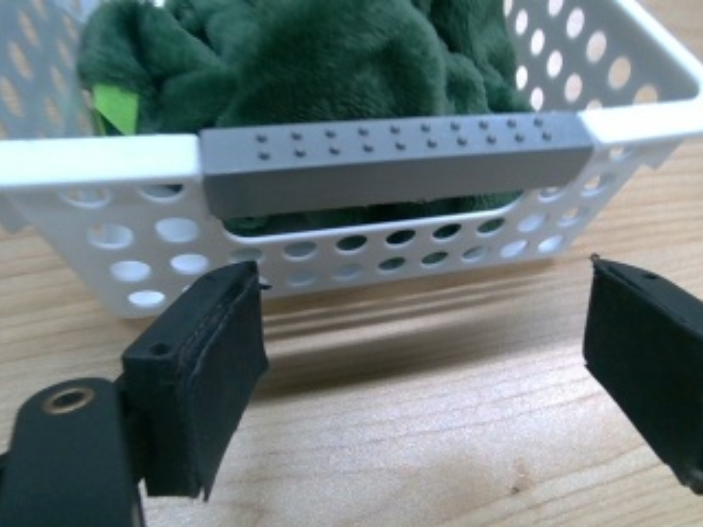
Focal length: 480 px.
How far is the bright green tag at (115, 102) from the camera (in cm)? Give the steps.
Physical size: about 1.3 cm
Opposite edges: (115, 86), (115, 126)
Size in pixels = 126 - 86 = 40 px
Distance = focal length * physical size / size in pixels = 480 * 1.3 / 40 = 15.6 cm
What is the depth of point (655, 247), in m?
0.19
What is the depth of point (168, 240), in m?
0.11
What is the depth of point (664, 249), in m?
0.19
